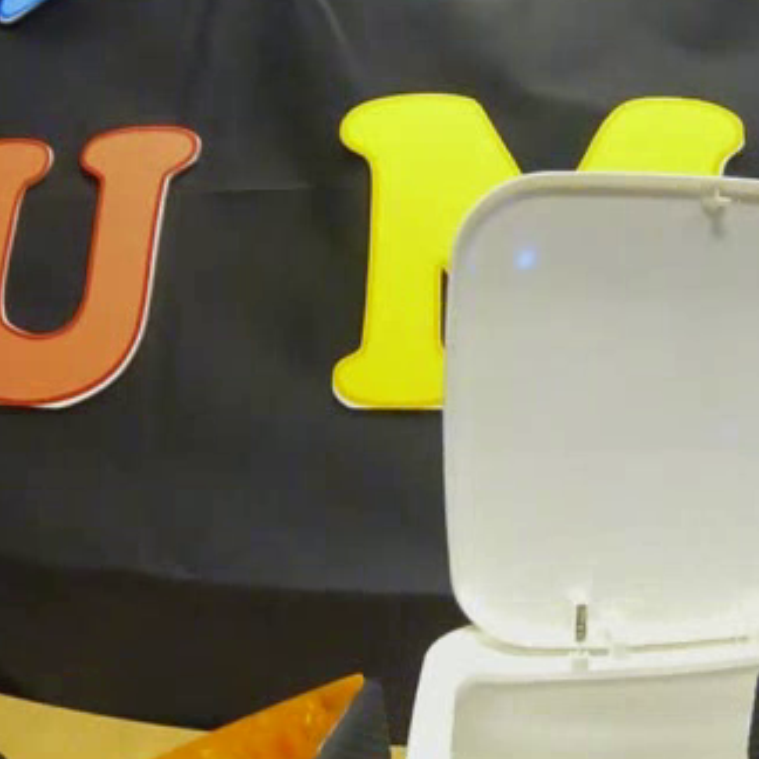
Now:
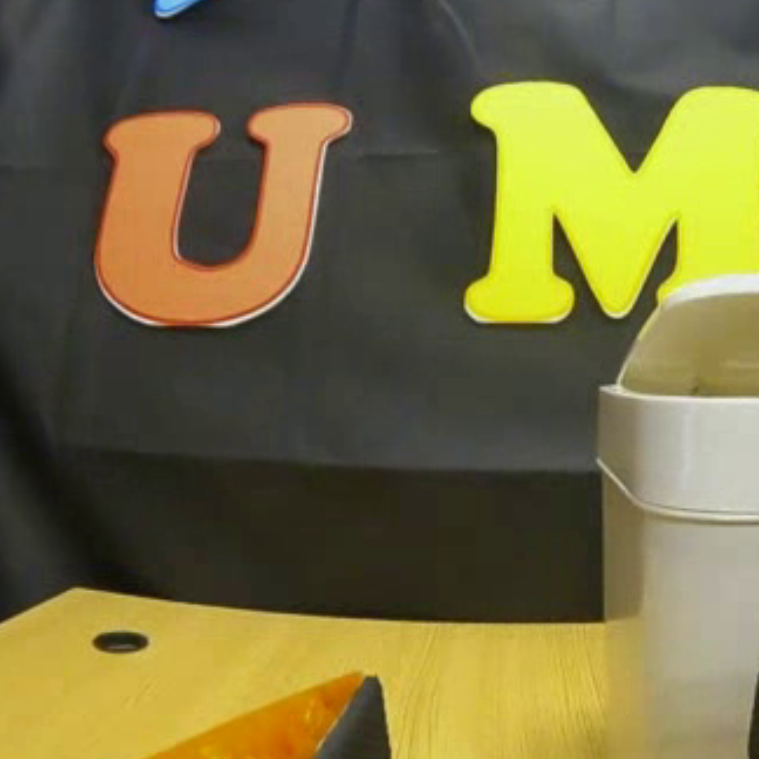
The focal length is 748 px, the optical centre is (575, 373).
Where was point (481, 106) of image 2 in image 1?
[354, 127]
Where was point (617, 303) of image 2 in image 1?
hidden
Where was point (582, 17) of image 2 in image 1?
[489, 7]
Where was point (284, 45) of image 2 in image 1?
[133, 54]
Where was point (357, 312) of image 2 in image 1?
[205, 393]
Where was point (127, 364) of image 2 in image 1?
out of view
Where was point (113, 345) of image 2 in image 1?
out of view
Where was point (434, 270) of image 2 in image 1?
[294, 340]
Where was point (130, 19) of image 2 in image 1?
out of view
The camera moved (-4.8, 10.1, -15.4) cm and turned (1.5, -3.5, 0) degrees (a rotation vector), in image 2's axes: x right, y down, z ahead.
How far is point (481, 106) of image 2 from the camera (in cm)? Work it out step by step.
Same point in image 1: (354, 127)
Lens distortion: too large to triangulate
Depth by eye ≈ 73.8 cm
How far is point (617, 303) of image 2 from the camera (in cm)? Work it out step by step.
Same point in image 1: hidden, so can't triangulate
Depth by eye ≈ 74.4 cm
